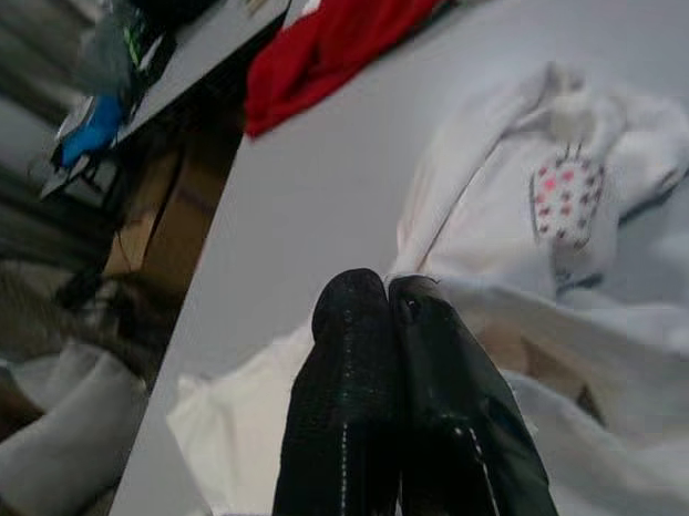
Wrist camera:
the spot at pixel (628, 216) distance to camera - 261 mm.
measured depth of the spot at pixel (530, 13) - 384 mm.
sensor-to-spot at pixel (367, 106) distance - 491 mm.
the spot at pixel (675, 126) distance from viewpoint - 259 mm.
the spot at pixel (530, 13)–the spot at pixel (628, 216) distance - 222 mm.
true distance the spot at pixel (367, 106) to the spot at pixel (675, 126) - 298 mm.
